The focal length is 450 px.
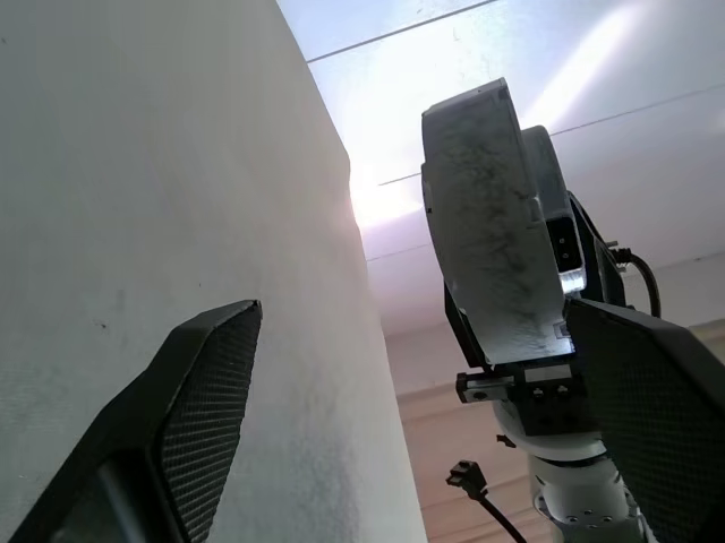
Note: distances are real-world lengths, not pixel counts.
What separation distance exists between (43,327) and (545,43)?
930mm

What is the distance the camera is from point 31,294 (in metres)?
0.124

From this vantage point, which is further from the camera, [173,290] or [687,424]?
[173,290]

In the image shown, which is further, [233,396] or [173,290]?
[173,290]

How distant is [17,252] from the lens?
0.124 meters

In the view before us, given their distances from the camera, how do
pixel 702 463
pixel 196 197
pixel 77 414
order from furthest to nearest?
1. pixel 196 197
2. pixel 77 414
3. pixel 702 463

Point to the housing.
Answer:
[487,227]

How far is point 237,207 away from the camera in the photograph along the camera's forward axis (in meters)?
0.286

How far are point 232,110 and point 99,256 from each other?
211mm

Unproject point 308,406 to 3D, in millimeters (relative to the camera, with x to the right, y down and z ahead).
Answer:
(-39, 91, 305)

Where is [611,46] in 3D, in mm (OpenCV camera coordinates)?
(470, -441, 836)

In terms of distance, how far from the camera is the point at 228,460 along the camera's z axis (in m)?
0.083

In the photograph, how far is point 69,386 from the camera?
0.418 ft

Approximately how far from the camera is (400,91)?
0.862 meters

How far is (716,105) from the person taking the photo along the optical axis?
3.234 ft

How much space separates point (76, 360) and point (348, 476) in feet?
0.850

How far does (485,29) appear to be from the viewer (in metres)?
0.777

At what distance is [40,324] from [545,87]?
98.4 centimetres
